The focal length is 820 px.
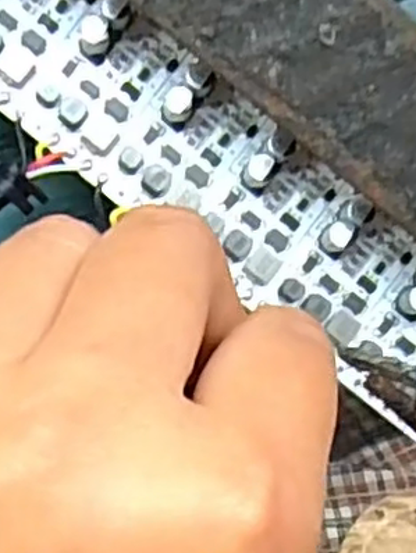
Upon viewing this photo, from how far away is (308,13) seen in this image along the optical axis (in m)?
0.175

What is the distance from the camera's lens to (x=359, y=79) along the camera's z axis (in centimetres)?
17.7

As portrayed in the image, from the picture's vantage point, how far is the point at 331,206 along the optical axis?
20.0 centimetres

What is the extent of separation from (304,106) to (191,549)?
0.363 feet

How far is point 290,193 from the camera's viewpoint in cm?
19.9

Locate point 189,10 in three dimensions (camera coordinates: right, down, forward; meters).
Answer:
(-0.004, -0.054, 0.177)

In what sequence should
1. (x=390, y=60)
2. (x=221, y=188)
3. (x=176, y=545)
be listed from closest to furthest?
(x=176, y=545), (x=390, y=60), (x=221, y=188)

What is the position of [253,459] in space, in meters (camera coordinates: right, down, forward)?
(0.006, 0.023, 0.101)

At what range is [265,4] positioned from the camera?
0.175 metres

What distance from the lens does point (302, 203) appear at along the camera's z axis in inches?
7.83

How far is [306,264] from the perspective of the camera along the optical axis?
0.198m

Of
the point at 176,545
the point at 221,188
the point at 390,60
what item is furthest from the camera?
the point at 221,188

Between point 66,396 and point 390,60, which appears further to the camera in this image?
point 390,60

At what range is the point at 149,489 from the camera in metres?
0.096

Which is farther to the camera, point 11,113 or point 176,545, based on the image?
point 11,113

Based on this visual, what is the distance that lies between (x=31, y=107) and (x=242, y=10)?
0.168 feet

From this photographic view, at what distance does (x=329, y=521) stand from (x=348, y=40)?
0.181m

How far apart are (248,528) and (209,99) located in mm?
124

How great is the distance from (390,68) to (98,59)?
0.213 feet

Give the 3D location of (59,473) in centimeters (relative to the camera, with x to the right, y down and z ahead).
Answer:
(-1.8, 2.4, 9.7)

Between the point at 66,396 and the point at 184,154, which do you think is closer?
the point at 66,396

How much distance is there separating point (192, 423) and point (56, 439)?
0.018 meters

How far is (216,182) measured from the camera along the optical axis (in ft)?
0.641
